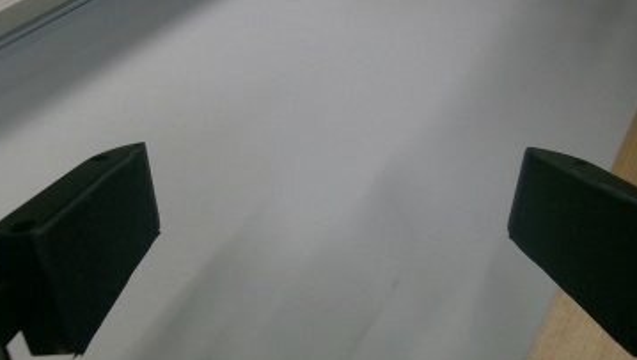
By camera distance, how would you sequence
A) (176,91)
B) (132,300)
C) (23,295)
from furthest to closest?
(176,91) > (132,300) > (23,295)

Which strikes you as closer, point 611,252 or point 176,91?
point 611,252

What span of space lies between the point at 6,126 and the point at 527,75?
231mm

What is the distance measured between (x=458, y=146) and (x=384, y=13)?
0.284ft

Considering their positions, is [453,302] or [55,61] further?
[55,61]

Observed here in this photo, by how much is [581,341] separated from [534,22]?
0.164 meters

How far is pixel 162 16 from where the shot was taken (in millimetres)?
186

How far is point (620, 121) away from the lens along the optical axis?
17.9 cm

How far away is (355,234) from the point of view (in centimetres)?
13.9

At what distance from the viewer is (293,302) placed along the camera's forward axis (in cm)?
12.5

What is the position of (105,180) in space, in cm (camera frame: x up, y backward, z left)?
(0.0, -7.1, 4.0)

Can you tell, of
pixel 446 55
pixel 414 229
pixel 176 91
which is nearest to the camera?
pixel 414 229

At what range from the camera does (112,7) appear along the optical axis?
0.186m

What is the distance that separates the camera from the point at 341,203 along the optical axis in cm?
14.5

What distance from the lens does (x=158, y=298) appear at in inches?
4.79

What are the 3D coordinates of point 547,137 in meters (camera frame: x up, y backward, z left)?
(0.019, -0.170, -0.100)

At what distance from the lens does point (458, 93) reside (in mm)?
178

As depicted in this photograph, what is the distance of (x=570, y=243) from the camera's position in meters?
0.079

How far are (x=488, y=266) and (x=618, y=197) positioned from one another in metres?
0.075

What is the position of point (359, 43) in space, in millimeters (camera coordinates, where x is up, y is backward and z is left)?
(67, -189, -20)

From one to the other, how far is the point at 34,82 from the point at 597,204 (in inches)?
7.83

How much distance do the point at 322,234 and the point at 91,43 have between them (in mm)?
139
